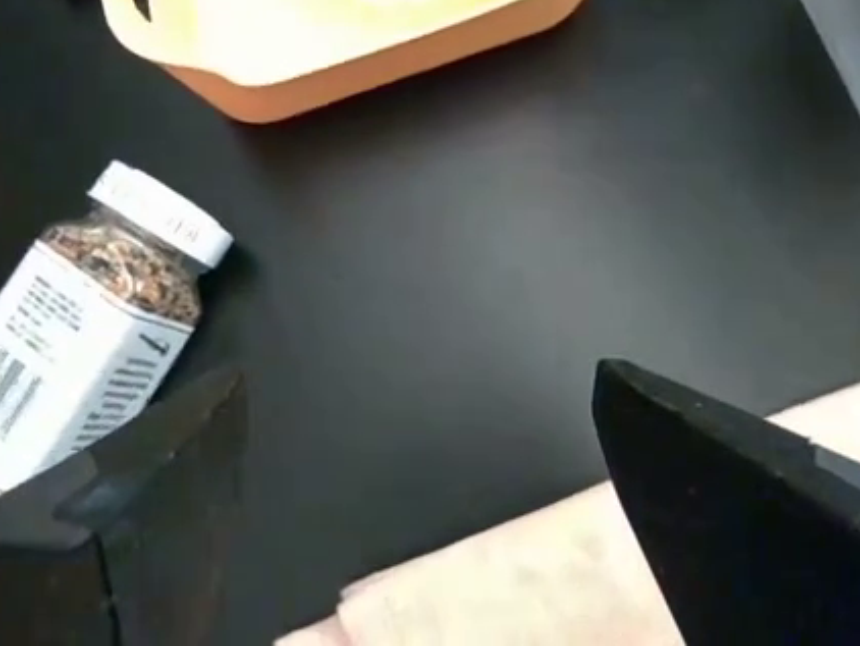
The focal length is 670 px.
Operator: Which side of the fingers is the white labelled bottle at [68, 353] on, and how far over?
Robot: Left by 3.7 in.
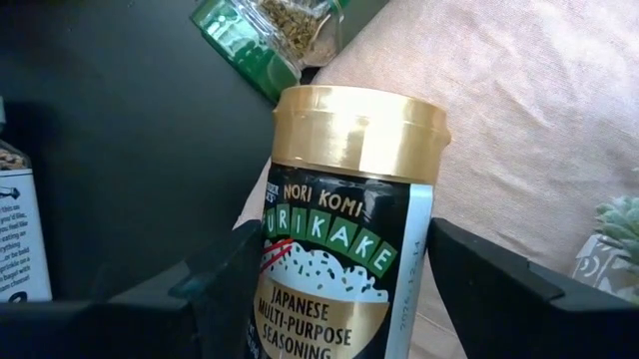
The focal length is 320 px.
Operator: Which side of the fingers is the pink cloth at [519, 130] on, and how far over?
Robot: Right by 2.8 in.
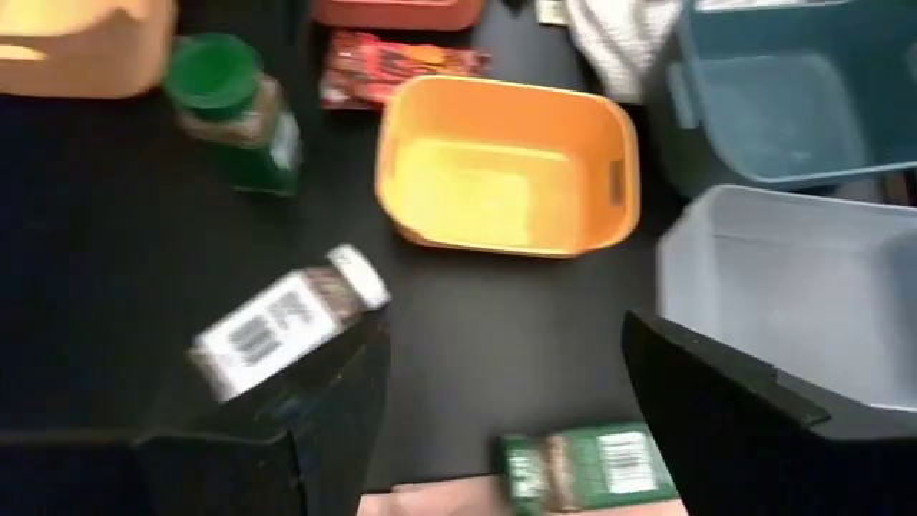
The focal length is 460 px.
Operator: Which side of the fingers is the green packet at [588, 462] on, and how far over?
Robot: Right by 2.4 in.
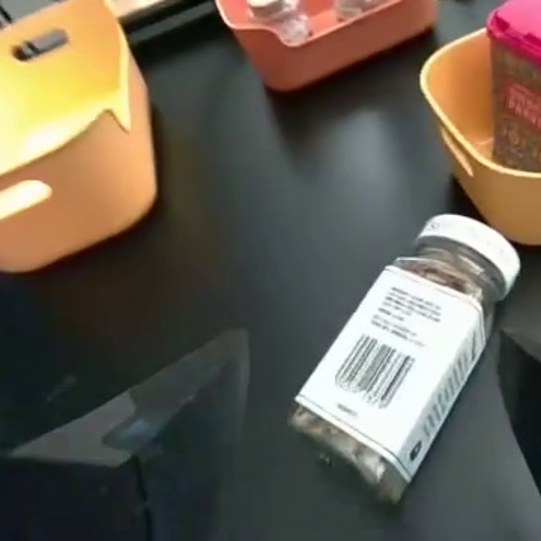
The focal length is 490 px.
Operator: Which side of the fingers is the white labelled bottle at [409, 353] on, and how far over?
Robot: Right by 0.6 in.
